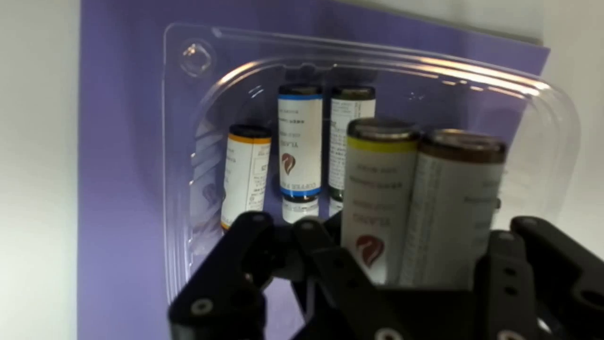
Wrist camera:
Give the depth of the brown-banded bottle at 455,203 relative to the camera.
4.0in

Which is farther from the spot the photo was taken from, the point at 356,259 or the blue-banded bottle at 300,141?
the blue-banded bottle at 300,141

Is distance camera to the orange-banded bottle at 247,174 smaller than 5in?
no

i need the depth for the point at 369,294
3.3in

